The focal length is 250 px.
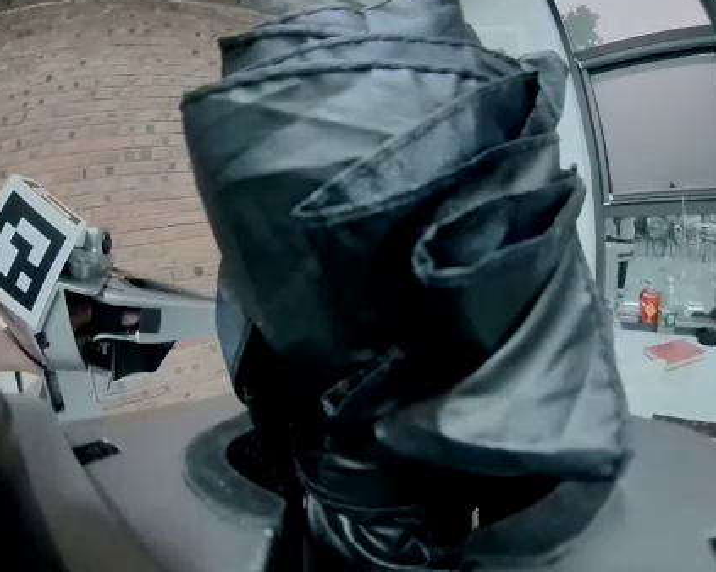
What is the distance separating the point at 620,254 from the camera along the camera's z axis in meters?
0.955

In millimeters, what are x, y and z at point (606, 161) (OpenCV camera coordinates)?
(1291, -636, 863)

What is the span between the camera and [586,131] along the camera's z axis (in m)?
0.791

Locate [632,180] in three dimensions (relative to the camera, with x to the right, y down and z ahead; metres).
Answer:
(1.403, -0.522, 0.798)

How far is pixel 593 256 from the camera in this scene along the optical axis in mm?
862

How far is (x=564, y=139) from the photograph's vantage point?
30.09 inches

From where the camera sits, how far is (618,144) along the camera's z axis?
79.7 centimetres

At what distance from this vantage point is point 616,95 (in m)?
0.701

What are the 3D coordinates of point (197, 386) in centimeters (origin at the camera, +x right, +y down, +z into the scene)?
(-75.9, 47.7, 111.1)

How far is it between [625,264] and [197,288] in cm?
216.7

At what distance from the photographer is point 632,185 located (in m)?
0.804

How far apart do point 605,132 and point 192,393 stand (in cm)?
247.4

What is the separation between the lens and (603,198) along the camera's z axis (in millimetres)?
885

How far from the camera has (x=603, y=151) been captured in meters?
0.847
